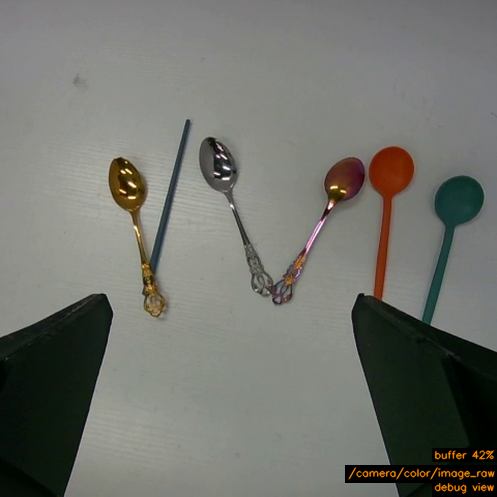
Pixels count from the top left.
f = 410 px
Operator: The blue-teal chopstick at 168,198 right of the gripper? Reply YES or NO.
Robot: NO
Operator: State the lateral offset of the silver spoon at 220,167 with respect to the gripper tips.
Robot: Left 1.0 centimeters
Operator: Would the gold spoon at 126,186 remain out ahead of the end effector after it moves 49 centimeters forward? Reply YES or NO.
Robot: NO
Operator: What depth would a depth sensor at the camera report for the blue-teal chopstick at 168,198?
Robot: 41.3 centimeters
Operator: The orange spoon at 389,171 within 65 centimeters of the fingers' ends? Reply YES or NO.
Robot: YES
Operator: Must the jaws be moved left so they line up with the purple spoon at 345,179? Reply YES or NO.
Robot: NO
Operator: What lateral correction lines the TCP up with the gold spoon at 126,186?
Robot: Left 10.2 centimeters
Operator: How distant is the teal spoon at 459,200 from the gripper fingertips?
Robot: 31.1 centimeters
